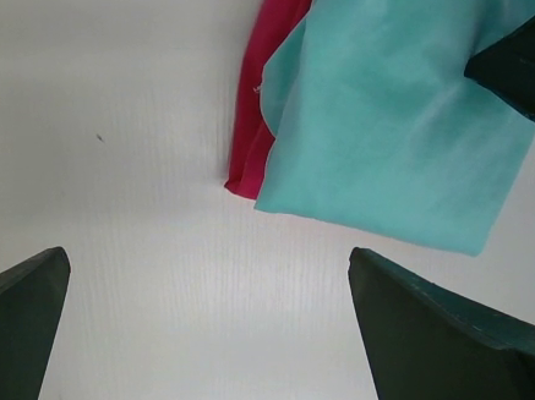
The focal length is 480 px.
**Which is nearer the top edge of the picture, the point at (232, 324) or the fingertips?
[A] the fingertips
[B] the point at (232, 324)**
[A]

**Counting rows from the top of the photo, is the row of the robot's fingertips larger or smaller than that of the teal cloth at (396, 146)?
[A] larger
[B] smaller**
[A]

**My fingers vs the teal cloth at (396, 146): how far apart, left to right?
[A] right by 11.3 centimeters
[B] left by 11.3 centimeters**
[A]

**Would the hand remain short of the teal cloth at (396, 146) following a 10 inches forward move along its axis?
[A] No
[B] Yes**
[A]

